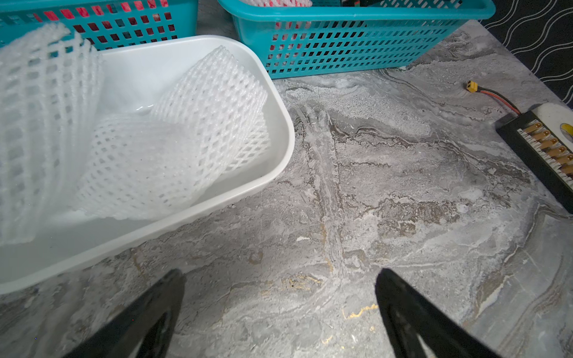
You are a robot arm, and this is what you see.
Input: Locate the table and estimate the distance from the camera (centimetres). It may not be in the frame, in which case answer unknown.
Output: (403, 186), 25.6 cm
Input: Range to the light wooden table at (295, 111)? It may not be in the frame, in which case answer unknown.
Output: unknown
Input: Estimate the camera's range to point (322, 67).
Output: 28.6 cm.
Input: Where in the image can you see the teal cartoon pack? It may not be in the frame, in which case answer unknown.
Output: unknown
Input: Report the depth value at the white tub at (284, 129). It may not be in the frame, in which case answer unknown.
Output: 18.2 cm.
